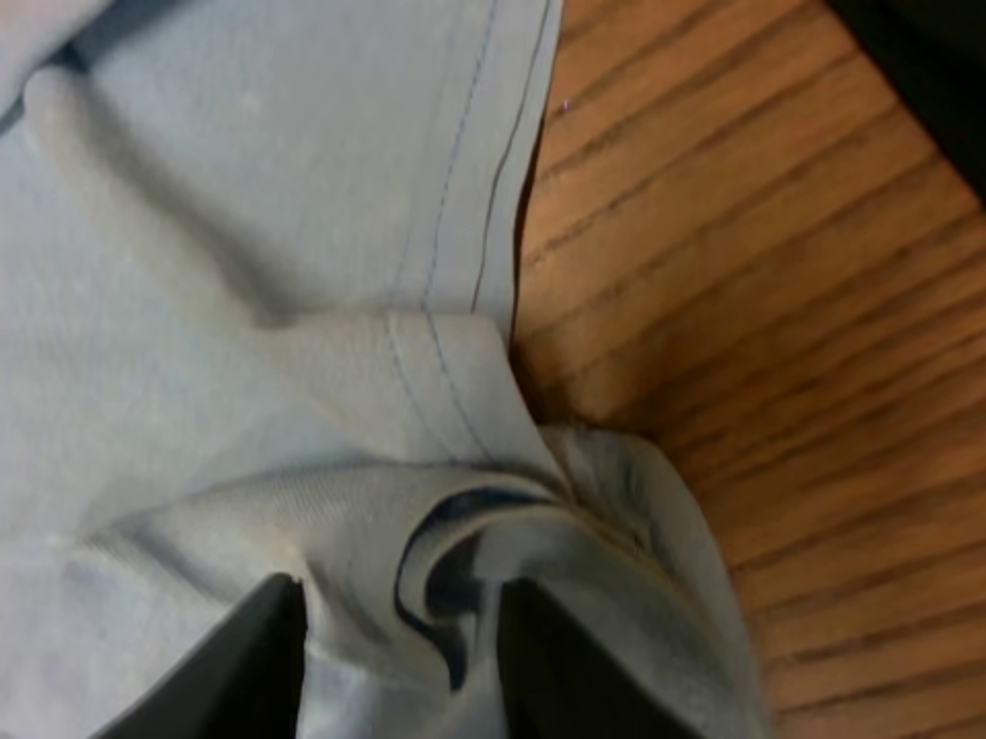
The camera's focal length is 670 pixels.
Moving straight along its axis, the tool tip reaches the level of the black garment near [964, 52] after 1.4 inches.
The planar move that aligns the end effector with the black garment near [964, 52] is 3.3 inches to the right and 2.9 inches up.
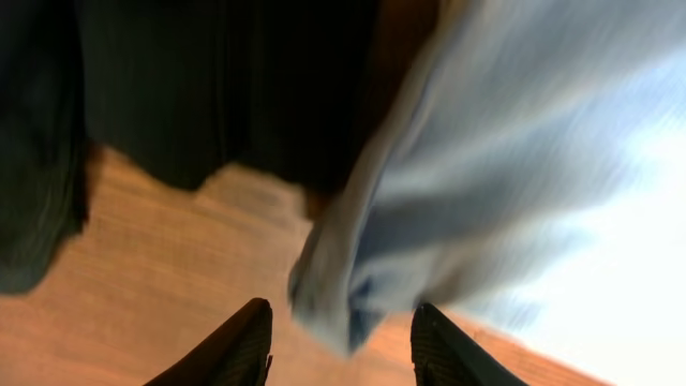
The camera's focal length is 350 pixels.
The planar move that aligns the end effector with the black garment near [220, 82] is 0.9 inches to the left and 2.5 inches up.
